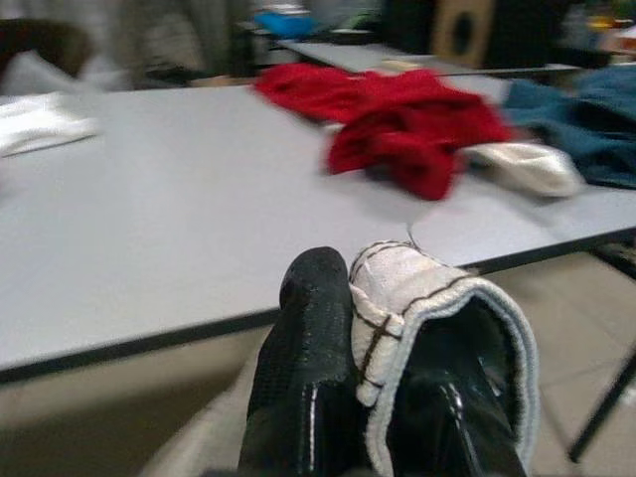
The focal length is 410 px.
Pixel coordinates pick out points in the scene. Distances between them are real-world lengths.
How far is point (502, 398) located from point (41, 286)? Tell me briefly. My estimate is 31.5 centimetres.
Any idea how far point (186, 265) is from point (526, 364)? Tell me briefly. It comes to 28.4 centimetres.
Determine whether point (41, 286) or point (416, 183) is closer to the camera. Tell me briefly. Looks like point (41, 286).
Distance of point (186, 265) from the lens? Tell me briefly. That's 31.3 centimetres.
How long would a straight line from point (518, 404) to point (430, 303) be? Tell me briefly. Straight line: 2.3 centimetres.
